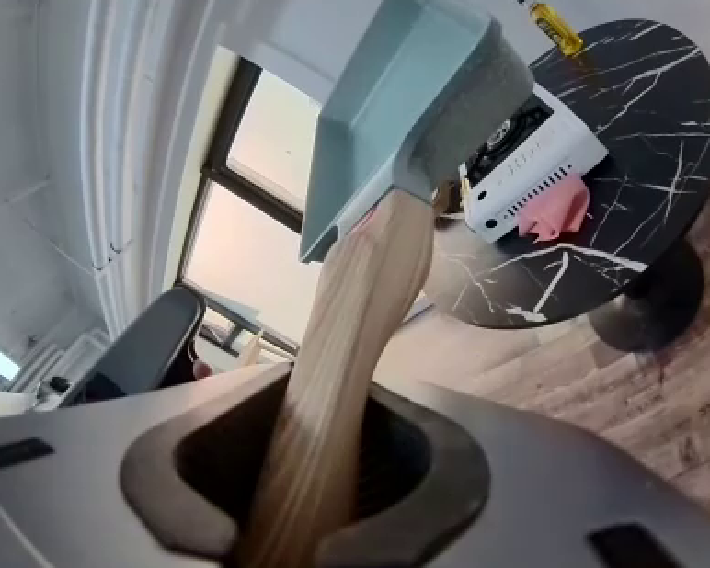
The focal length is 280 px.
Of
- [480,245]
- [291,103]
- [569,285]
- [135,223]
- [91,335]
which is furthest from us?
[91,335]

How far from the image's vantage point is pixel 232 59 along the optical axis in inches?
40.19

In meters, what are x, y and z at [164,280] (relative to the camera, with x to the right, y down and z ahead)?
(-1.904, 0.022, 2.440)

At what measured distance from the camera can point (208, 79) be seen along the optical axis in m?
1.09

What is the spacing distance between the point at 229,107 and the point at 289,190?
0.70 meters

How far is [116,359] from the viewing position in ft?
0.38

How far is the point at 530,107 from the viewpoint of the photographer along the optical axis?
48.9 centimetres

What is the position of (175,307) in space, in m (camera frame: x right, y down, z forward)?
(-0.102, 0.017, 0.142)

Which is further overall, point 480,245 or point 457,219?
point 457,219

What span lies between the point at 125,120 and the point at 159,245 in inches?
56.89

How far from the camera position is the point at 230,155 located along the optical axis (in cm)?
171.6

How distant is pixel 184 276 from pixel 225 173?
5.370 feet

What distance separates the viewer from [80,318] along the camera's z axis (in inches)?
114.39

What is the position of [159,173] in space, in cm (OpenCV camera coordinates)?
(-131.2, -70.6, 149.0)

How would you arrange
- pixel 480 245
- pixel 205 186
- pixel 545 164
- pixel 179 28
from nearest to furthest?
1. pixel 545 164
2. pixel 480 245
3. pixel 179 28
4. pixel 205 186

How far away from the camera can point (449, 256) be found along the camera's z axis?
710mm

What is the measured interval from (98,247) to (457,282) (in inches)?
95.82

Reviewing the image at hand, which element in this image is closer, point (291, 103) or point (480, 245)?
point (480, 245)

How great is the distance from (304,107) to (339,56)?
0.50m

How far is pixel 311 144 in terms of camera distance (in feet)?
5.18

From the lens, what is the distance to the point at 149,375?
0.12 metres

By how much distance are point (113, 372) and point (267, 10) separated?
1.49 metres

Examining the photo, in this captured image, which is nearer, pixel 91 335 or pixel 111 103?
pixel 111 103
